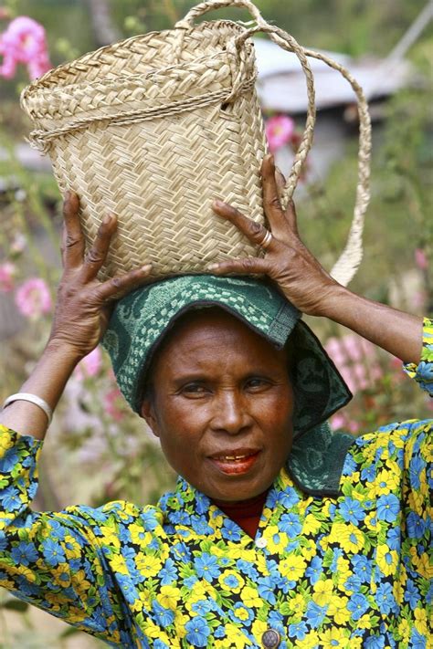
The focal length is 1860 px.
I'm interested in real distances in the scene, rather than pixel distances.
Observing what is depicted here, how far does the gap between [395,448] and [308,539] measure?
0.30 meters

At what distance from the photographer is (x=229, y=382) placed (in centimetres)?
406

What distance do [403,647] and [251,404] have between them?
2.04 feet

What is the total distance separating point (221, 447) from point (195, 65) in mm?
821

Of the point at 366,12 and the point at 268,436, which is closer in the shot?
the point at 268,436

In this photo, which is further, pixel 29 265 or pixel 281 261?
pixel 29 265

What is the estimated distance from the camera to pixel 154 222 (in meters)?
4.01

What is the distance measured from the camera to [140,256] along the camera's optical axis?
410 centimetres

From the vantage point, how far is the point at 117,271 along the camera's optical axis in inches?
166

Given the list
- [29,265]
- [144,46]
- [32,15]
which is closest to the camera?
[144,46]

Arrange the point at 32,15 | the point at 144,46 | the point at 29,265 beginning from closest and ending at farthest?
the point at 144,46 → the point at 29,265 → the point at 32,15

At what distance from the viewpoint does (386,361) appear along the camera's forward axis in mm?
7835

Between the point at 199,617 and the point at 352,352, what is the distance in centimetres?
386

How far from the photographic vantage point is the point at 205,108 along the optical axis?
3886 mm

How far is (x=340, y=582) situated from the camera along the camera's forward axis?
13.3 feet

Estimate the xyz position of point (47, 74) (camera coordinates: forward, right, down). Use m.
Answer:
(4.03, -0.36, -0.54)

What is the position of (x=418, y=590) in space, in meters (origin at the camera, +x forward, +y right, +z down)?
(4.20, 0.46, 0.60)

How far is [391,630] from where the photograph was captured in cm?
405

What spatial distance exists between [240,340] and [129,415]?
3.31 meters

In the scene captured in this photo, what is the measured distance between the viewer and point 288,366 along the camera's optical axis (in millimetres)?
4348

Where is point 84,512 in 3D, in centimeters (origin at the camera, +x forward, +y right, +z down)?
(418, -30, 42)

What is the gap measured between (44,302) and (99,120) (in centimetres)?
353

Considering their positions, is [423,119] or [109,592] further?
[423,119]
